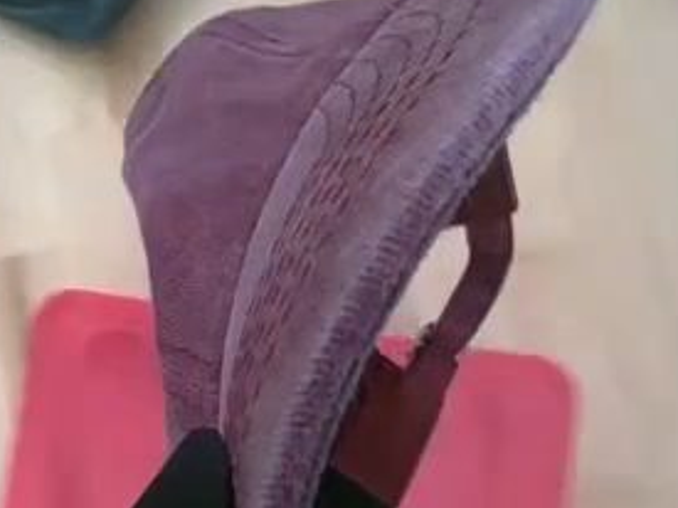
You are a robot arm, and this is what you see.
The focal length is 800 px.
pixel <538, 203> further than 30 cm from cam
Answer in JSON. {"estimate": true}
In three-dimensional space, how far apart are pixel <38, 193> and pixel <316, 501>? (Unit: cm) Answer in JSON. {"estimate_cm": 41.6}
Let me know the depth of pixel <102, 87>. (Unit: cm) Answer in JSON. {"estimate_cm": 47.3}
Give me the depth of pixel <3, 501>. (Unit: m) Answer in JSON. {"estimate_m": 0.408}
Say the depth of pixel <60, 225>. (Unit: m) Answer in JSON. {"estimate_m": 0.450}
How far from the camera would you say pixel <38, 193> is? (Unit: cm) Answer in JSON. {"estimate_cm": 45.3}
